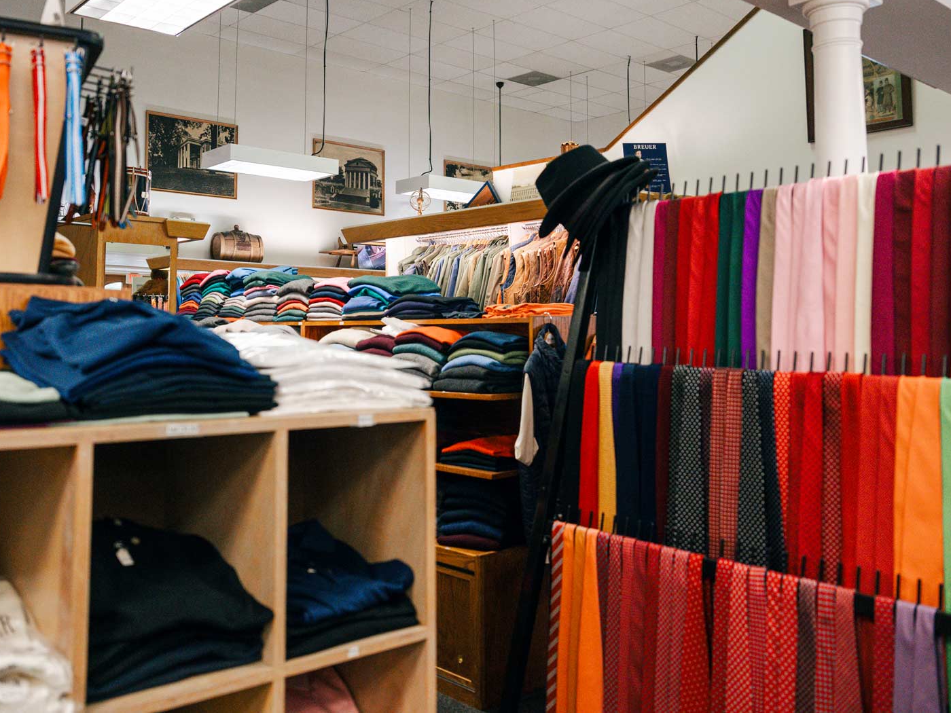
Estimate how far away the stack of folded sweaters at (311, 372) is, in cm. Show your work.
Edge pixels: (215, 330), (431, 401)
Actual size ≈ 39.3 cm
Size in pixels = √((431 - 215)² + (401 - 330)²) = 227 px
Focal length ≈ 920 px
Depth = focal length × actual size / size in pixels = 920 × 39.3 / 227 = 159.3 cm
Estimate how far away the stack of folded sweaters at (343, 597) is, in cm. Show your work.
Edge pixels: (312, 519), (312, 652)
Actual size ≈ 22.6 cm
Size in pixels = 652 - 519 = 133 px
Depth = focal length × actual size / size in pixels = 920 × 22.6 / 133 = 156.3 cm
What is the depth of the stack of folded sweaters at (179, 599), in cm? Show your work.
Edge pixels: (89, 612), (272, 612)
Actual size ≈ 26.9 cm
Size in pixels = 272 - 89 = 183 px
Depth = focal length × actual size / size in pixels = 920 × 26.9 / 183 = 135.2 cm
